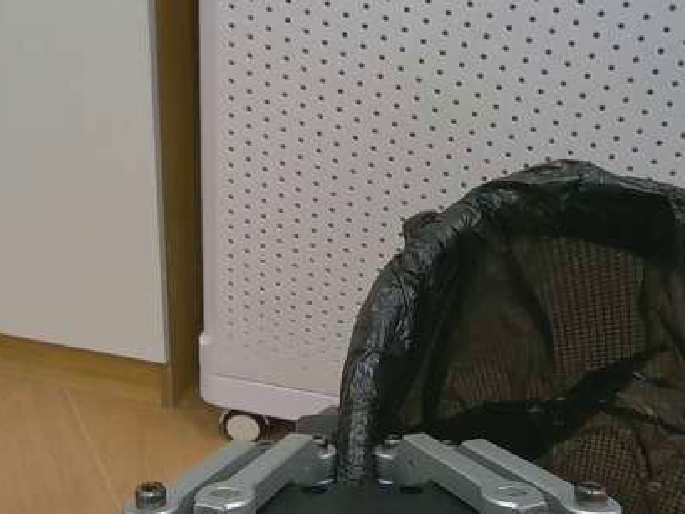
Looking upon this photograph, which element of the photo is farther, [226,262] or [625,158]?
[226,262]

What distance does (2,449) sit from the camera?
2.414 feet

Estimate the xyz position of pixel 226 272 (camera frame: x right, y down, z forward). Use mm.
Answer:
(-123, 16, 690)

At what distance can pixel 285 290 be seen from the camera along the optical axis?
2.247ft

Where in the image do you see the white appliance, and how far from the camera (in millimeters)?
(530,66), 561 millimeters

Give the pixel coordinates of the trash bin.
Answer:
[613, 369]

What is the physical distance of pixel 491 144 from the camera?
1.939ft

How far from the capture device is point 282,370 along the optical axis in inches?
28.59

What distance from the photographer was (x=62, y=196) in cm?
72.9

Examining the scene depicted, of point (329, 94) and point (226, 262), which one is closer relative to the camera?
point (329, 94)

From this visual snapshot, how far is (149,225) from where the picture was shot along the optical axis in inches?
28.28

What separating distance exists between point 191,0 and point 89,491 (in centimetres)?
52.7

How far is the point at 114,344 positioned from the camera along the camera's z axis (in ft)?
2.60

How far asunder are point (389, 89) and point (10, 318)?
1.841 ft

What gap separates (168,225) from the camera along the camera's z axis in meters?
0.72

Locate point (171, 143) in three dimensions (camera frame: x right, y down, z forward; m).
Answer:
(-0.182, -0.120, 0.695)

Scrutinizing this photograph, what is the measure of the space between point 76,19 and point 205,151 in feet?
0.60

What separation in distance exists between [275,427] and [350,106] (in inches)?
16.76
